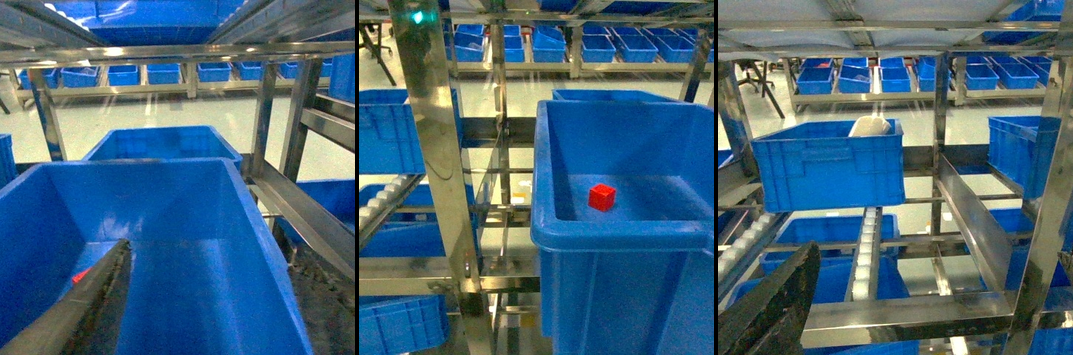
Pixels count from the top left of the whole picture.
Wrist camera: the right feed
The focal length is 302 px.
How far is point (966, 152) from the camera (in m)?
1.071
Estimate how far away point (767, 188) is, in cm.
64.4
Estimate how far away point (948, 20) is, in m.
0.435
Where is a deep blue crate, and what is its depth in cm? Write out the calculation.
Position in the image: (829, 162)
Edge pixels: (759, 169), (902, 160)
Size in the image = sqrt((902 - 759)**2 + (169 - 160)**2) = 143 px
Real size ~ 30.0 cm
Depth = focal length * real size / size in the image = 302 * 30.0 / 143 = 63.4 cm
